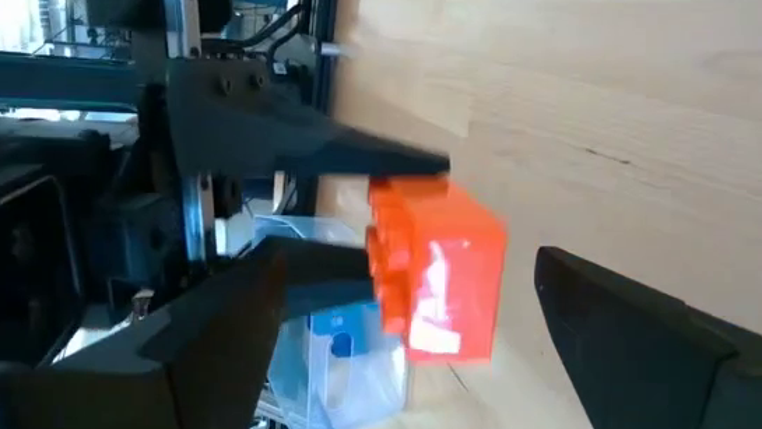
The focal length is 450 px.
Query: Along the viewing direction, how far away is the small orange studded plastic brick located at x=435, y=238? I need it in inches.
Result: 3.8 inches
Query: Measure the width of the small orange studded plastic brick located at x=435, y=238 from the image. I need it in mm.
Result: 32 millimeters
